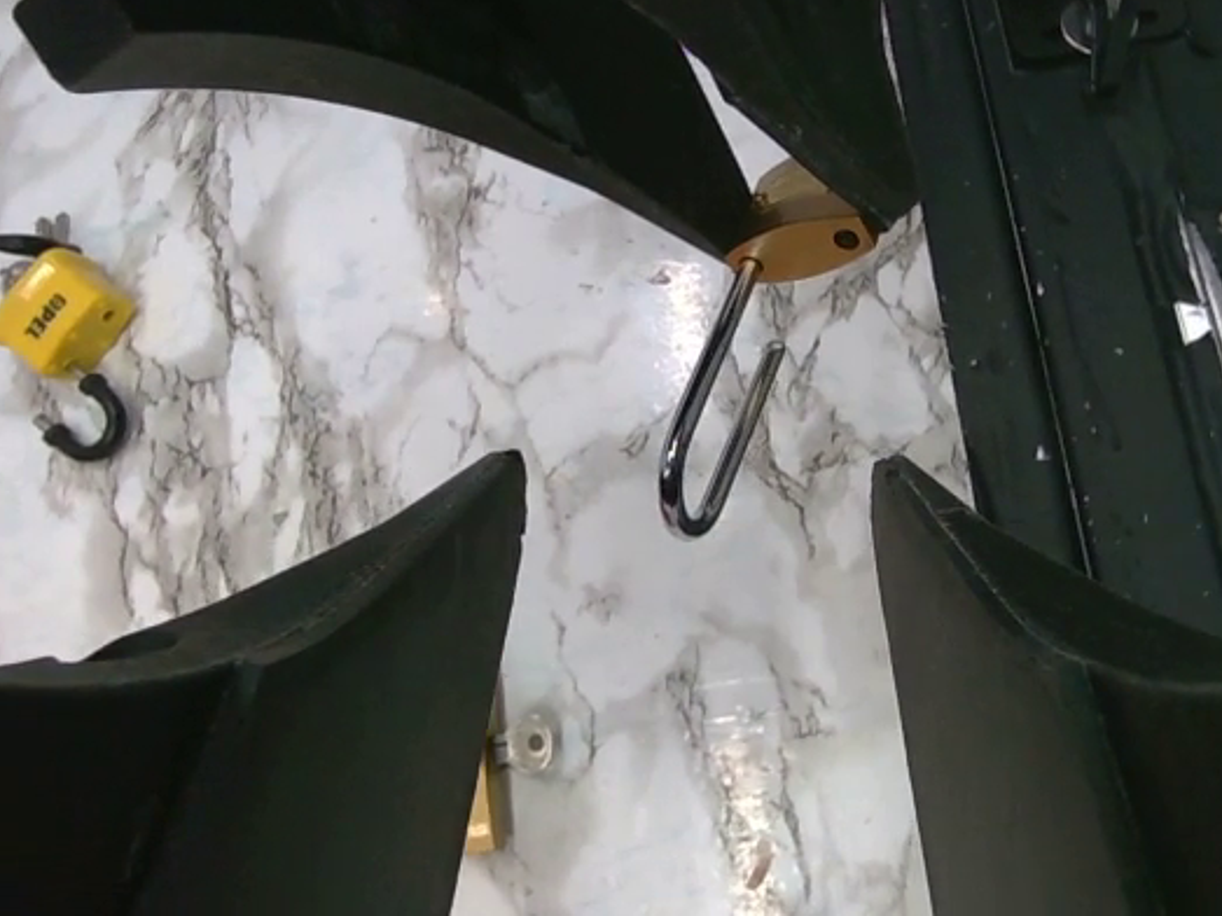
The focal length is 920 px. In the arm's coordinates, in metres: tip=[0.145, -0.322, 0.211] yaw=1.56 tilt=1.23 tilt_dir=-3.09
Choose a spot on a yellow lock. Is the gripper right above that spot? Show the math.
Yellow lock: pixel (61, 314)
Going straight down, the gripper lands at: (814, 601)
Error right in the image: about -0.313 m
Error up in the image: about 0.122 m
Image right, in the arm's axes = (cos(yaw), sin(yaw)) = (cos(1.56), sin(1.56)) = (0.011, 1.000)
Image up, in the arm's axes = (-sin(yaw), cos(yaw)) = (-1.000, 0.011)
Move = error right * image right + error up * image up = -0.313 * (0.011, 1.000) + 0.122 * (-1.000, 0.011) = (-0.125, -0.312) m
Goal = tip + move = (0.145, -0.322) + (-0.125, -0.312) = (0.020, -0.634) m
Length of the move = sqrt((-0.125)^2 + (-0.312)^2) = 0.336 m
Lined up (within 0.02 m)? 0.336 >= 0.02, so no
